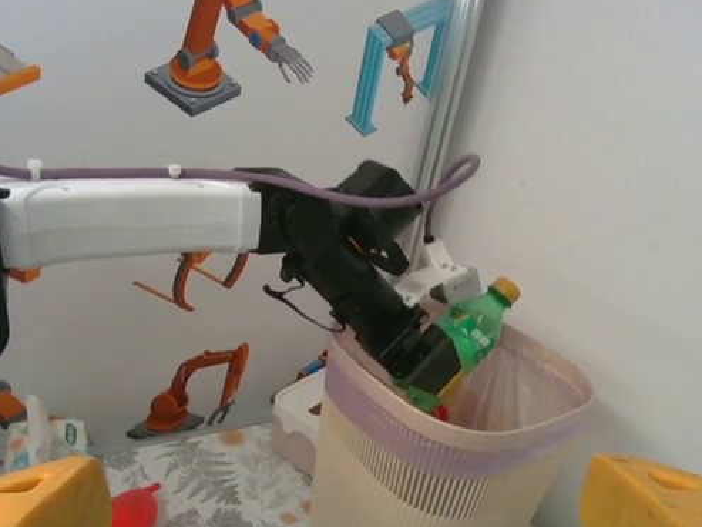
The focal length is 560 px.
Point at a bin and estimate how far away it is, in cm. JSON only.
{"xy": [423, 500], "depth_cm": 50.8}
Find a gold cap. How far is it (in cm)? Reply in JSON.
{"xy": [503, 287], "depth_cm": 59.2}
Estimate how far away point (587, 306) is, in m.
0.783
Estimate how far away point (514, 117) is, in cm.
87.4
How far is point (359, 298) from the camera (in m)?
0.512
